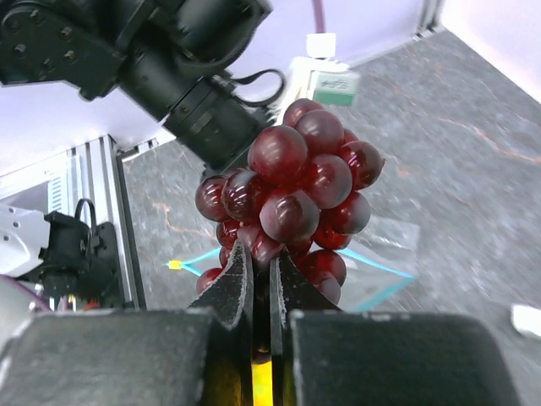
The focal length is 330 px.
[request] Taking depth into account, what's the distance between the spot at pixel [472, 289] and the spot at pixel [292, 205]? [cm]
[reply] Approximately 40.9 cm.
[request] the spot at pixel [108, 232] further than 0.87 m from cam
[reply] Nope.
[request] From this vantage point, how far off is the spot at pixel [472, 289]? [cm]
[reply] Approximately 41.8 cm.
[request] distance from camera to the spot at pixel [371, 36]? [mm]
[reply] Approximately 712 mm.
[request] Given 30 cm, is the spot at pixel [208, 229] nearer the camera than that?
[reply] Nope.
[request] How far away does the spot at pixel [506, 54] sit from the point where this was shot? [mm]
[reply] Approximately 586 mm.
